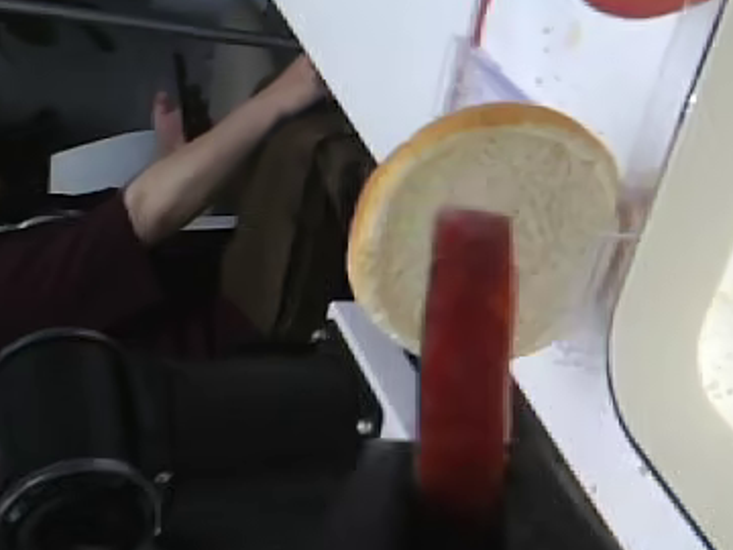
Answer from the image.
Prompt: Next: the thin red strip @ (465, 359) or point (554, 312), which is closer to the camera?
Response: The thin red strip @ (465, 359)

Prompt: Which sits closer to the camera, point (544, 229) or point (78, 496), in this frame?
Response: Point (544, 229)

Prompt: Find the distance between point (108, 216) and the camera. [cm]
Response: 142cm

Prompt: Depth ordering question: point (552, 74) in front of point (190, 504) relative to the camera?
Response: Yes

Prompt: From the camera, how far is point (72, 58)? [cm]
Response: 327cm

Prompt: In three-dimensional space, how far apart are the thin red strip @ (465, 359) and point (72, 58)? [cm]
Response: 338cm

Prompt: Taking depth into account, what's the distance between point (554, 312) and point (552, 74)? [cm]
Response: 10cm

